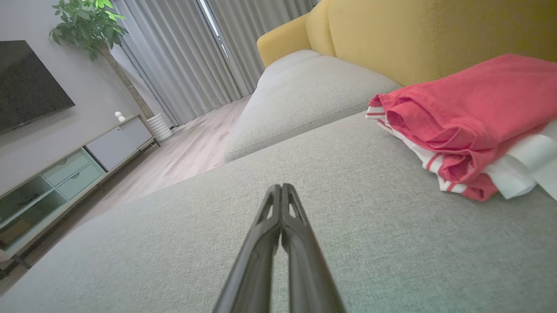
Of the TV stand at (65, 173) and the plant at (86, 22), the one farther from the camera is the plant.
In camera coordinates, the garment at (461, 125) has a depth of 0.5 ft.
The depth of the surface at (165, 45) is 10.6 ft.
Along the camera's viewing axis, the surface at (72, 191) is 5.7 ft out.
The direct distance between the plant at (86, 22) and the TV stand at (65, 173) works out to 6.2 ft.
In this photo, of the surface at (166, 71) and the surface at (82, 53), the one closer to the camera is the surface at (82, 53).
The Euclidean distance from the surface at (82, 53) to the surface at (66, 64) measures 1.2 ft.
